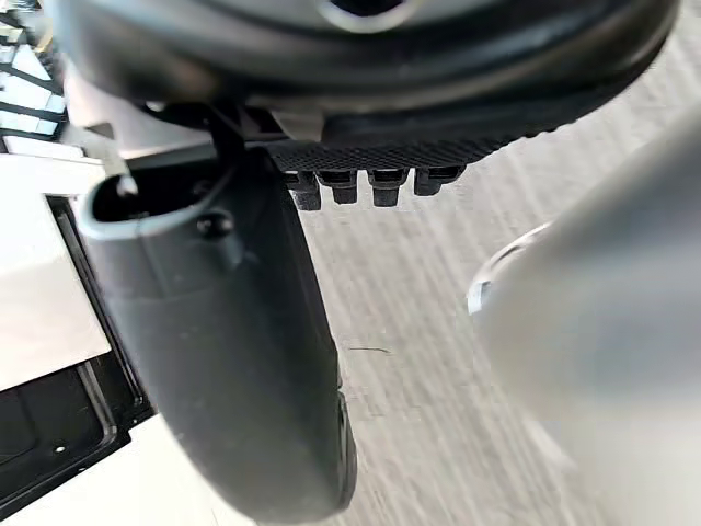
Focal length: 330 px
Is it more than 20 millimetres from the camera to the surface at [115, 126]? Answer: yep
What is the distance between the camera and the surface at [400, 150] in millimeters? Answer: approximately 74 millimetres
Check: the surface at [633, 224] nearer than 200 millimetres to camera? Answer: yep
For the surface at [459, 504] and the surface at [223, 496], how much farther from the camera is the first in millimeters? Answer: approximately 686 millimetres
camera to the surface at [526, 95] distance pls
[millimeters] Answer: approximately 48 millimetres
